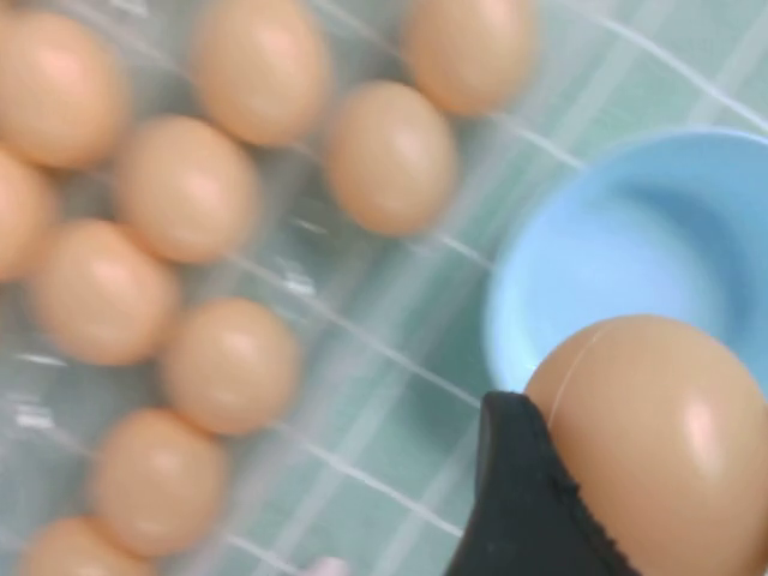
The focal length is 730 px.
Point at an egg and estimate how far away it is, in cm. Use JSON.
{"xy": [390, 149], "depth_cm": 23.2}
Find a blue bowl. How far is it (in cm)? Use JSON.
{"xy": [657, 231], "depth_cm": 26.1}
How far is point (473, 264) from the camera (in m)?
0.271
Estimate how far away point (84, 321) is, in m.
0.236
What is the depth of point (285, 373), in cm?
24.5
